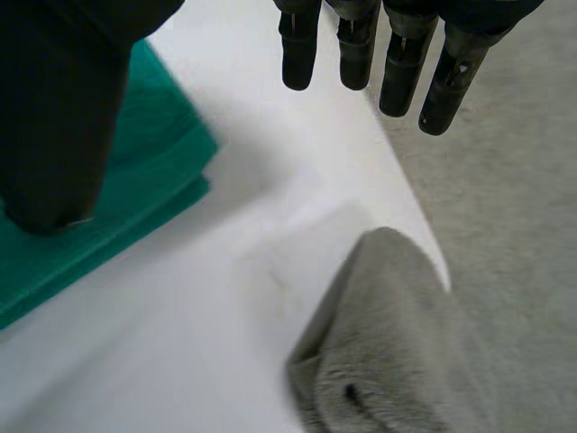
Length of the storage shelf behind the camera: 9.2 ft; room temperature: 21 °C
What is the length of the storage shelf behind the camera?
9.2 ft
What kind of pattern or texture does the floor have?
Mottled, speckled grey
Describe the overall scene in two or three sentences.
A black robotic hand reaches over a white surface, with its fingers at the top and a large dark part at the left. A green folded cloth lies on the left side and a grey cloth sits near the lower right edge. Beyond the surface, a grey floor is visible.
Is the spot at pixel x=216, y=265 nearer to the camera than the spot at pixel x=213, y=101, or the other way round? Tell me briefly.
Looks like the spot at pixel x=216, y=265.
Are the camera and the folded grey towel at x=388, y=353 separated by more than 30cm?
No.
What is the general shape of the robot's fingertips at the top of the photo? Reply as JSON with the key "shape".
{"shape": "cylindrical with rounded ends"}
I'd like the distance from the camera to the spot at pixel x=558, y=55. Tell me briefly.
41.8cm or so.
